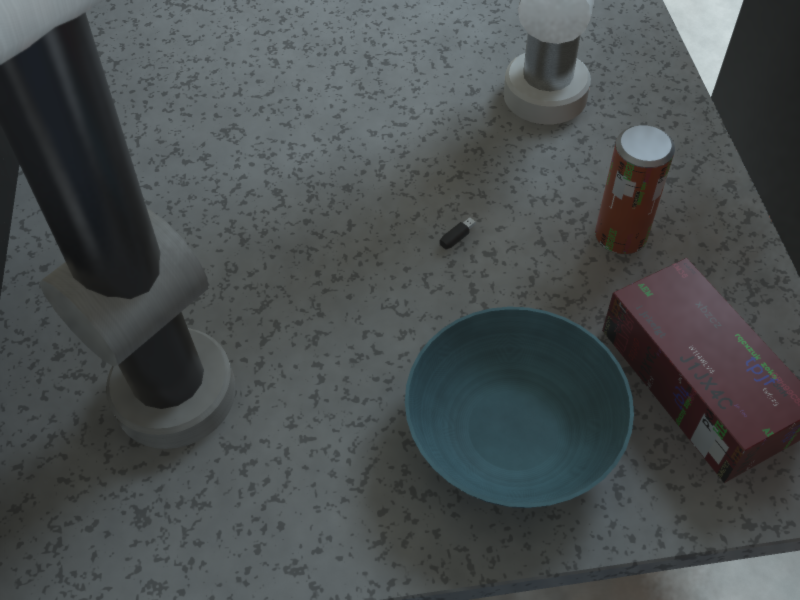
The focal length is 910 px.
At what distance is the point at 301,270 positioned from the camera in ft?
3.015

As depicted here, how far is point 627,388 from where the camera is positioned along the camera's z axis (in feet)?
2.513

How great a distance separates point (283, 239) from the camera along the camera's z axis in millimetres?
943

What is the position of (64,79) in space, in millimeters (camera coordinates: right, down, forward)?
(-178, -117, 484)

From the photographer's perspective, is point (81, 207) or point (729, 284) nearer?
point (81, 207)

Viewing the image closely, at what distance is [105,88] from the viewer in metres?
0.523

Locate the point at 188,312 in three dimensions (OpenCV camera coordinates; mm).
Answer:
(-208, 12, 892)

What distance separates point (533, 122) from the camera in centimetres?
102.7

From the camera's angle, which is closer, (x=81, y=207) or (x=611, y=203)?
(x=81, y=207)

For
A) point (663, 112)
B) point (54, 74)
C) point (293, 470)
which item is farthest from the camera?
point (663, 112)

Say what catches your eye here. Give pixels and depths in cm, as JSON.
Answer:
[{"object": "box", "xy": [706, 368], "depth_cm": 76.8}, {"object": "plug", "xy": [456, 234], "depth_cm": 92.5}]

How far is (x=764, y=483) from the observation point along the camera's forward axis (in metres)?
0.774

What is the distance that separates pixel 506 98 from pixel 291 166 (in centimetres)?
25.8

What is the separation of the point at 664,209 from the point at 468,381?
302 millimetres

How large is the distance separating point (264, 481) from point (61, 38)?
1.435 feet

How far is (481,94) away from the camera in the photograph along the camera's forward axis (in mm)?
1062

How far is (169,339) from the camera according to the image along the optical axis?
72.4 centimetres

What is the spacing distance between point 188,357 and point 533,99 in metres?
0.487
